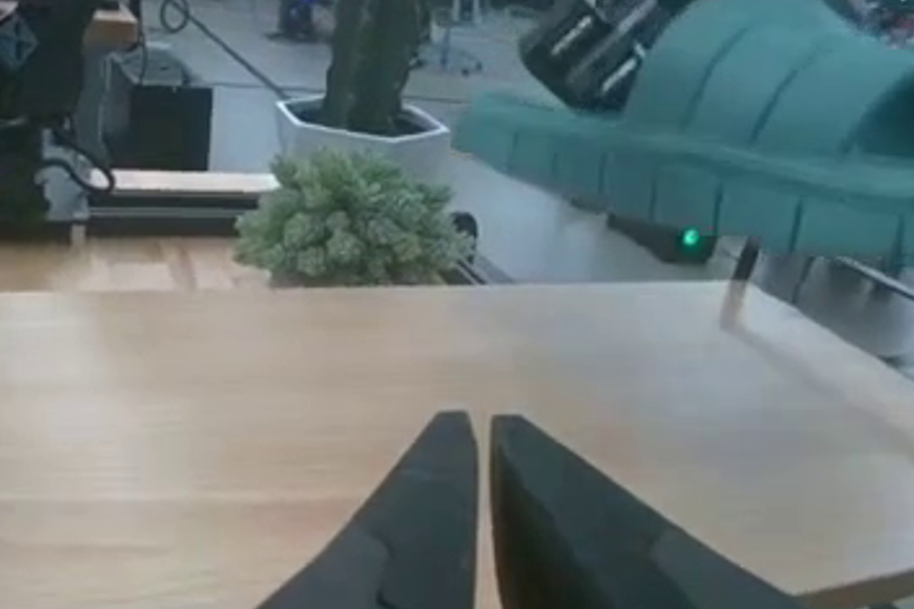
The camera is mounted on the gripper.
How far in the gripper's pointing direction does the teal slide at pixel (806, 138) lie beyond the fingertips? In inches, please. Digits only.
5.2

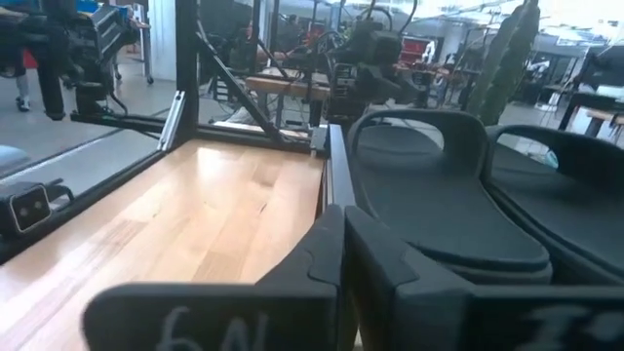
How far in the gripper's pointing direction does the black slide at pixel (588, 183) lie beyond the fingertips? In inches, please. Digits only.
4.9

